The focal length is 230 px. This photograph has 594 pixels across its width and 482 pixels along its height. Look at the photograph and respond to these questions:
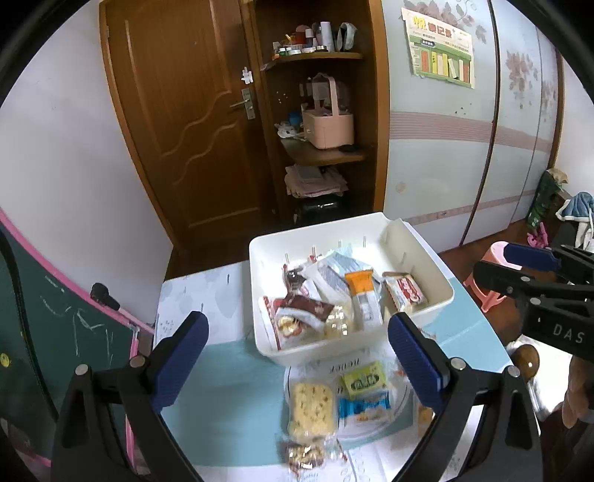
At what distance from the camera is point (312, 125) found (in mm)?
840

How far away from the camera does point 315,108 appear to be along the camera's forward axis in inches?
37.78

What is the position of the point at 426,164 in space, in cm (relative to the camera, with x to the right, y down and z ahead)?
(57.4, -38.1, 82.8)

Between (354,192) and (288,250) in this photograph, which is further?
(354,192)

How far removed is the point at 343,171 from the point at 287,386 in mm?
1060

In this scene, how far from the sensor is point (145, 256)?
3.778ft

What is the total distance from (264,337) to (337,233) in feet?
0.86

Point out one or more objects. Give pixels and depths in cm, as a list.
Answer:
- wooden door (186, 111): 100.3 cm
- table (223, 371): 33.6 cm
- blue packet (362, 408): 25.2 cm
- pale cake bar (311, 408): 25.3 cm
- green packet (364, 380): 28.6 cm
- white plate (396, 398): 26.8 cm

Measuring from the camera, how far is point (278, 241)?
0.45 metres

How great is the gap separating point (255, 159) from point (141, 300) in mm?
1062

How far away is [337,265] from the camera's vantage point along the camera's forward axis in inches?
16.80

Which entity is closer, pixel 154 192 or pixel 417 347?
pixel 417 347

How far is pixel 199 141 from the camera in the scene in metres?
1.14

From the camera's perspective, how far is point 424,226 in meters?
1.09

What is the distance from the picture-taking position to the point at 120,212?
94.2 cm

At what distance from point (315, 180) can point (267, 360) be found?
3.233 ft

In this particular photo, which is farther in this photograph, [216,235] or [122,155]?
[216,235]

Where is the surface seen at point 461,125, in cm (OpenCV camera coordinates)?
(74.8, -57.0, 70.4)
